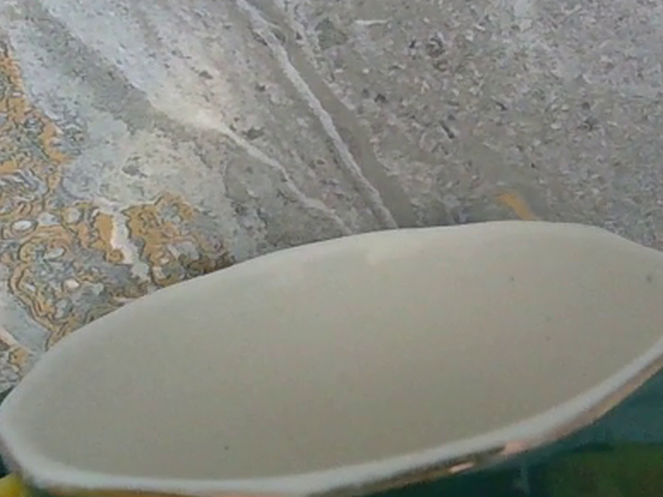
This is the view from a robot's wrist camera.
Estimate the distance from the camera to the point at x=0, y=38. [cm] approximately 12.2 cm
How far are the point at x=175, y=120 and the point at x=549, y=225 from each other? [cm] approximately 7.5 cm
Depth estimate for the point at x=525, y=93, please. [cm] approximately 12.9 cm
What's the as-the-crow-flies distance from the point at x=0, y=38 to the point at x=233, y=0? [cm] approximately 4.2 cm
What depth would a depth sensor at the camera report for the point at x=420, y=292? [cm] approximately 12.3 cm
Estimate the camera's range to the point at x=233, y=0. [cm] approximately 12.3 cm
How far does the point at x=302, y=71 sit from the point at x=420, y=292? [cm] approximately 4.7 cm
